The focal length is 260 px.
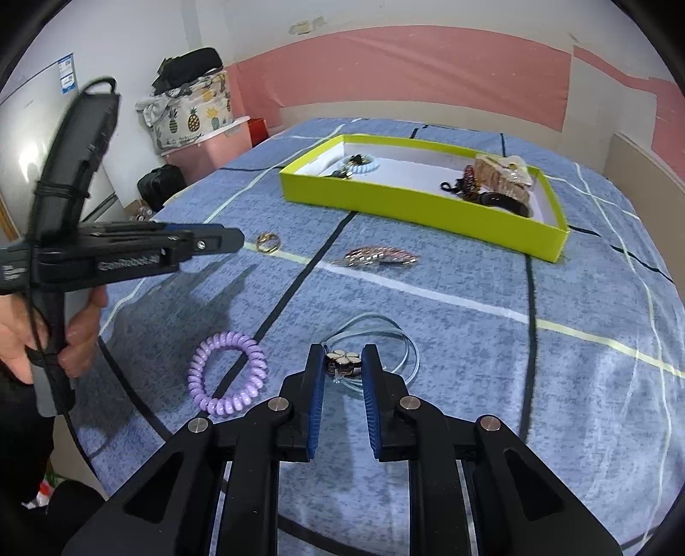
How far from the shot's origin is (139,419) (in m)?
0.11

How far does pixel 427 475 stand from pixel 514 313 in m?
0.14

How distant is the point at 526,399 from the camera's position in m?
0.11

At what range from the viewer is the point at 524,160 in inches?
12.87

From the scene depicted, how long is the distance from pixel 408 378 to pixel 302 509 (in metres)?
0.09

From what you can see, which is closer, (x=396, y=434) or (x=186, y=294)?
(x=396, y=434)

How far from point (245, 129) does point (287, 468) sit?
1666 mm

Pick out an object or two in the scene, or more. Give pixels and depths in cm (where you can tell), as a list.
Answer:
- purple coil hair tie [227, 372]
- pale blue hair tie [388, 338]
- bed [471, 342]: 13.8 cm

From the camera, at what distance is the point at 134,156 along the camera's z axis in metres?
1.10

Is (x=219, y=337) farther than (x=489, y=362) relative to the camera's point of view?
Yes

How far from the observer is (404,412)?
7.0 cm

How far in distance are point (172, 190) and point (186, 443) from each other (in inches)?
62.86

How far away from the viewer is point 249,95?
4.842 ft

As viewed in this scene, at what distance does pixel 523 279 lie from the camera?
16.4 centimetres

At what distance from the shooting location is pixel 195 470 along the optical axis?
44 mm

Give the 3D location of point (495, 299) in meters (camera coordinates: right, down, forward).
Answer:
(0.104, 0.008, 0.156)

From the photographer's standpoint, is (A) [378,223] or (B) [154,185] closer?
(A) [378,223]

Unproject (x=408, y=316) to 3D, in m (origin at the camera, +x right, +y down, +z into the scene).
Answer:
(0.041, 0.018, 0.156)
